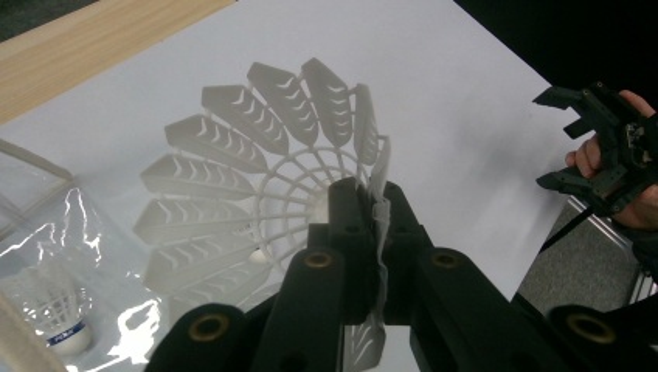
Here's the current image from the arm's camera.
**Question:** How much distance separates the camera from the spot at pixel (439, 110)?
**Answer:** 45.5 cm.

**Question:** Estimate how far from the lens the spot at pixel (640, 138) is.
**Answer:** 32.8 cm.

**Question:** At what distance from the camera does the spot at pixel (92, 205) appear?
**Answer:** 31.4 cm.

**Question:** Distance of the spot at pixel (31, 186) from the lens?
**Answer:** 30.3 cm.

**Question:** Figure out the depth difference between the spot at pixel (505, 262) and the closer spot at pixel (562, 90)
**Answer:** 5.6 cm.

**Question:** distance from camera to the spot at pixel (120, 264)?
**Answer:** 30.3 cm.

